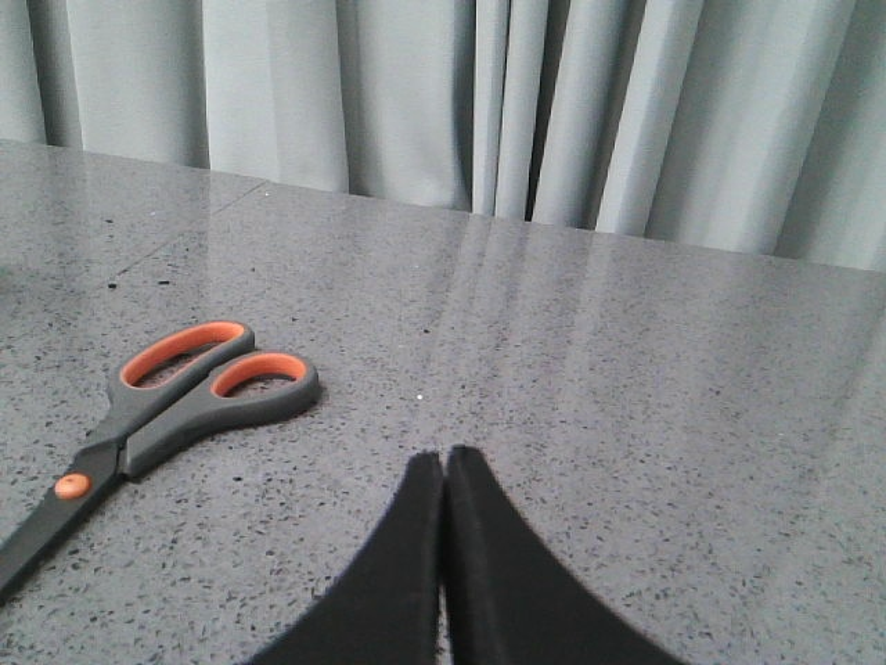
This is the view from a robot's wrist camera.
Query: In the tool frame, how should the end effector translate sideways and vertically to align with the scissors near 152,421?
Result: Move 109 millimetres to the left and 55 millimetres down.
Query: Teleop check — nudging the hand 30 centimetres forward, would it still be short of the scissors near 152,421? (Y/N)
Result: N
